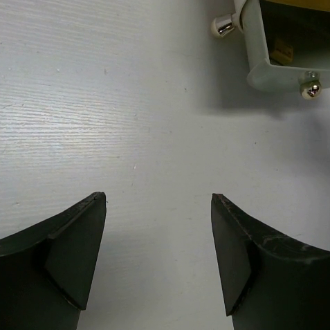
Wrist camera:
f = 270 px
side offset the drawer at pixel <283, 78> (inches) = 4.8 right
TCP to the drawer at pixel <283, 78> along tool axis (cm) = 16.3
